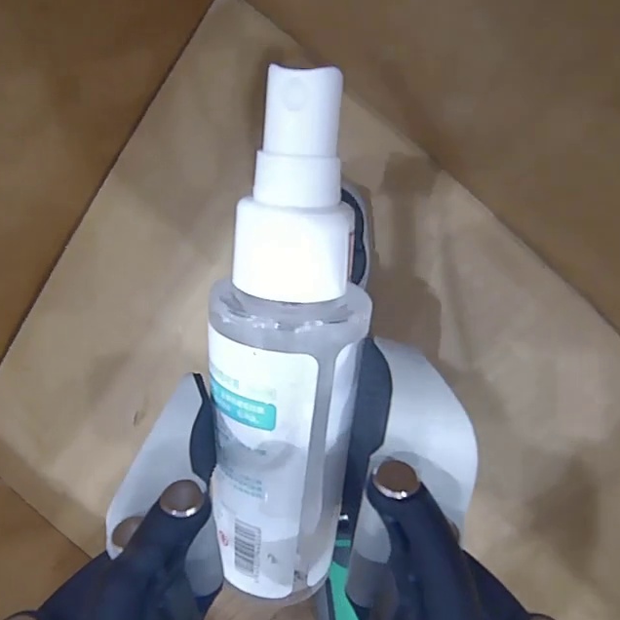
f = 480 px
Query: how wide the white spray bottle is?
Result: ~0.032 meters
